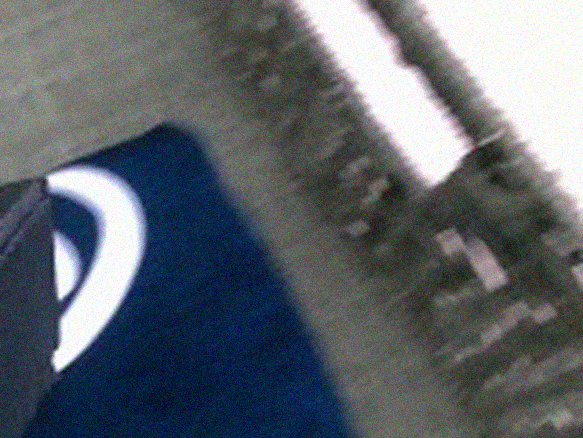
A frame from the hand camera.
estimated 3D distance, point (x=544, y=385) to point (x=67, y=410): 133 millimetres.
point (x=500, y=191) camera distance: 186 millimetres.
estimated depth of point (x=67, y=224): 254 millimetres.
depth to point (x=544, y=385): 212 millimetres.
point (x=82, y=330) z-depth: 240 millimetres.
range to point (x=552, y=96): 333 millimetres.
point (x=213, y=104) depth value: 288 millimetres.
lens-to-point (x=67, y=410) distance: 229 millimetres.
